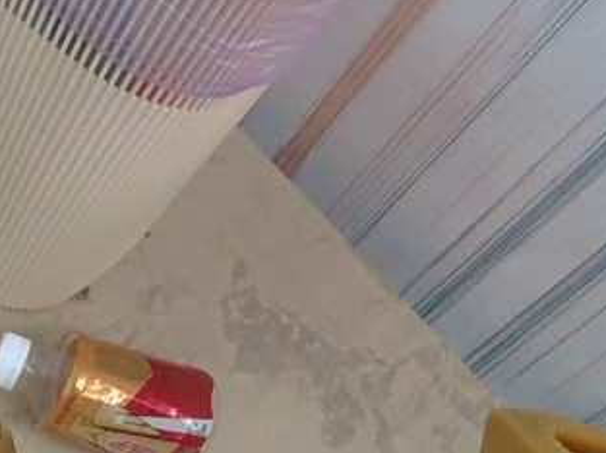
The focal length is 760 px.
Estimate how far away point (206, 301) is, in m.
0.593
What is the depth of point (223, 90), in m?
0.388
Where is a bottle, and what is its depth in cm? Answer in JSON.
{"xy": [138, 407], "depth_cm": 42.3}
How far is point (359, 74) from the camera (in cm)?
79.5
